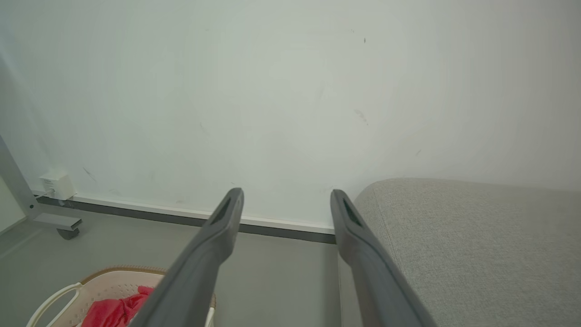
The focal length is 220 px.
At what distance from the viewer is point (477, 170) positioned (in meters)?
0.572

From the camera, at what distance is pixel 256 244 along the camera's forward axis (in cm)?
75.2

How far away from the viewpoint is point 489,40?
434 millimetres

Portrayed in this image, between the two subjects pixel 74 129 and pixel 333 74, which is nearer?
pixel 333 74

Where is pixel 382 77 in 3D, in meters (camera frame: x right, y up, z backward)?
(0.212, 0.237, -0.503)

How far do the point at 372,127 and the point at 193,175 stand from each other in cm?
55.6

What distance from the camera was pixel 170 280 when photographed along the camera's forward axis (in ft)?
0.209

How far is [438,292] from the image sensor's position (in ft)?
0.797

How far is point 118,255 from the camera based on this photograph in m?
0.684

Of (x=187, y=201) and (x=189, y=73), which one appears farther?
(x=187, y=201)

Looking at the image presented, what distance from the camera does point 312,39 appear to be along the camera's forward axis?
48.7 centimetres

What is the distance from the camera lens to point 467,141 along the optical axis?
540 mm

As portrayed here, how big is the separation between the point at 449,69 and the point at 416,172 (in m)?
0.255

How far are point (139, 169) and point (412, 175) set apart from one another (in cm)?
85.4

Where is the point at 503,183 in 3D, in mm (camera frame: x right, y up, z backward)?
(576, -5, -575)

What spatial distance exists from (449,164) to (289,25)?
1.727ft

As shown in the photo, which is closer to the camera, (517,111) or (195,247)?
(195,247)

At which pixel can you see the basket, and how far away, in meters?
(98, 284), 0.459 meters
